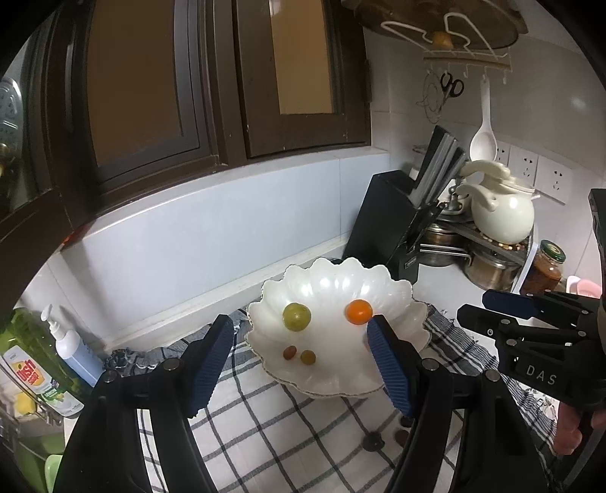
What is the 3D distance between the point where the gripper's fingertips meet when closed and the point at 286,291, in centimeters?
29.7

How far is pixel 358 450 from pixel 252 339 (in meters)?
0.216

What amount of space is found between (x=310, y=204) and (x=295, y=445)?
42.2cm

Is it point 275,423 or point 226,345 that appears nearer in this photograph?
point 226,345

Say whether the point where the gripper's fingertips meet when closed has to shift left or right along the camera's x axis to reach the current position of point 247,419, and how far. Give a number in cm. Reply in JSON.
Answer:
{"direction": "left", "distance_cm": 7.4}

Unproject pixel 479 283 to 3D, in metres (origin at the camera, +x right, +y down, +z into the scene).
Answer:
(0.419, 0.060, 0.426)

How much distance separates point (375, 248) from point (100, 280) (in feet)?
1.649

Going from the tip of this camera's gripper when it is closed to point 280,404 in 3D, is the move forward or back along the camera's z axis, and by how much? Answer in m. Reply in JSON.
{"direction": "forward", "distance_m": 0.154}

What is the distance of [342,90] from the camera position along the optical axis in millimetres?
455

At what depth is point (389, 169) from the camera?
1.838 feet

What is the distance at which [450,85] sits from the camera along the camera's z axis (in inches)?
13.40

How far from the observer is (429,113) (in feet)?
1.462

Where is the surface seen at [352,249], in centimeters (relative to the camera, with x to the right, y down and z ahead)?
(11.4, -1.9, 50.6)

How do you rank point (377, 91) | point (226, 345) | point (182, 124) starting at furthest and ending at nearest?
point (377, 91), point (182, 124), point (226, 345)

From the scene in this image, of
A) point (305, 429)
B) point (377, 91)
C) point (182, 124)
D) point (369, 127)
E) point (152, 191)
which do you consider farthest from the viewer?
point (369, 127)

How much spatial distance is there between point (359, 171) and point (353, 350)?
1.253ft

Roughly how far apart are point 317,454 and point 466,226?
1.672 ft

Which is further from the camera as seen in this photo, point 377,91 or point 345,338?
point 377,91

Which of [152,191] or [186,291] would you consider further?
[186,291]

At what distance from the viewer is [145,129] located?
13.24 inches

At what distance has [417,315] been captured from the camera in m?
0.331

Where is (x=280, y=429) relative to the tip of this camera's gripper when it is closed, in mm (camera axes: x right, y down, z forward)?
(-26, 195, 121)

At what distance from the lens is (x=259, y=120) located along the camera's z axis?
0.386 m

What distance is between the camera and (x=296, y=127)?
17.23 inches

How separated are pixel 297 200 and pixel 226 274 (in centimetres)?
19.6

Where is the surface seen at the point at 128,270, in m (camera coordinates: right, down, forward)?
(-0.280, 0.021, 0.304)

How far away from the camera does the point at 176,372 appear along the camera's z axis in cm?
6.9
